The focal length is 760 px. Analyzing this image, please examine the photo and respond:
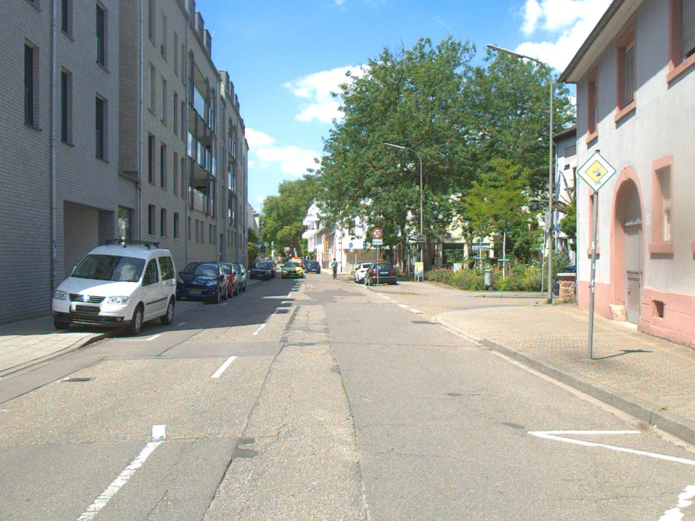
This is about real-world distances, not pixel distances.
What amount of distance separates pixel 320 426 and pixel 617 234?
532 inches

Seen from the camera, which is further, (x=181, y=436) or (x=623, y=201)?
(x=623, y=201)

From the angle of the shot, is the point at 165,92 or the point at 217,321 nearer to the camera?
the point at 217,321

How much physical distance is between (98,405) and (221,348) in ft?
17.5

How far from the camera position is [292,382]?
31.2ft

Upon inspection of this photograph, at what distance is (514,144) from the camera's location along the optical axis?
52.6 metres

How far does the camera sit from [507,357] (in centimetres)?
1270

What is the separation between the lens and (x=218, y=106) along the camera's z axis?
5578 cm

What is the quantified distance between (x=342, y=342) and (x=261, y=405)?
645cm

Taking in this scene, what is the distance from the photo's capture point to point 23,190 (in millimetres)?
18166

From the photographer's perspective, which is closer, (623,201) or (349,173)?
(623,201)

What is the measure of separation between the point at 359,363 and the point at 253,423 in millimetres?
4484

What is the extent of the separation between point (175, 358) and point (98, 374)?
177 centimetres

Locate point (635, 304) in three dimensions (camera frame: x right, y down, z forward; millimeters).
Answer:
(6779, 992, 17811)

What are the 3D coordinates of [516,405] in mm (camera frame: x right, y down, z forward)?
(1864, 1520, 8353)

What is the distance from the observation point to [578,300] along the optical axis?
22835 millimetres

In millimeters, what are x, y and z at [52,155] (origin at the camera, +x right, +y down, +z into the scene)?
(-7723, -2625, 20002)

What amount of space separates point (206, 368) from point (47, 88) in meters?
11.9

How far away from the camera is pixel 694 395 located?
8.23 metres

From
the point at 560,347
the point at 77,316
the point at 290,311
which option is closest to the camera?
the point at 560,347

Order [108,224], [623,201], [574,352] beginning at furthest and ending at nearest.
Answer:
[108,224] → [623,201] → [574,352]

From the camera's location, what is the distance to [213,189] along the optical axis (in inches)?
2150

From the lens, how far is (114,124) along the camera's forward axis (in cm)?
2641
